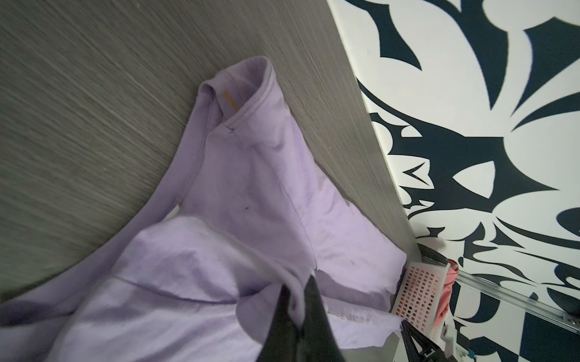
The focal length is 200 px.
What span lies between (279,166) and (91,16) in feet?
0.523

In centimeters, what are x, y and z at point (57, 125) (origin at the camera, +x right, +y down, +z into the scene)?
(-13.9, -2.6, 11.7)

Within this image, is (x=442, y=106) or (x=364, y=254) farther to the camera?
(x=364, y=254)

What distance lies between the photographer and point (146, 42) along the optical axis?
13.8 cm

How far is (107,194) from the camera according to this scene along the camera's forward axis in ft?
0.446

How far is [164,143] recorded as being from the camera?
0.505ft

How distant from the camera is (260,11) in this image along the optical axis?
0.191 m

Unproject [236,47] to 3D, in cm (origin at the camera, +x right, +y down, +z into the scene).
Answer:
(-5.4, -10.5, 18.1)

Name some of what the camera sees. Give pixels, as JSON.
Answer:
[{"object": "lavender tee", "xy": [251, 188]}]

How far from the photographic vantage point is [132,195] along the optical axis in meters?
0.145

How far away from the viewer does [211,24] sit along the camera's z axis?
0.164 meters

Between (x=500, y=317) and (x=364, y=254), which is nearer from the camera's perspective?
(x=364, y=254)

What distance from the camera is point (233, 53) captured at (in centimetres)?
18.0

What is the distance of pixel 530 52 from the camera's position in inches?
8.78

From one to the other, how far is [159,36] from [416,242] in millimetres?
834

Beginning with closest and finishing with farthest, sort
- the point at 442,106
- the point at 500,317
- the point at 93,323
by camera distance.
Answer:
the point at 93,323
the point at 442,106
the point at 500,317

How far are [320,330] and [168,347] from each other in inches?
7.22

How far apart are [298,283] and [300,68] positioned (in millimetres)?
217
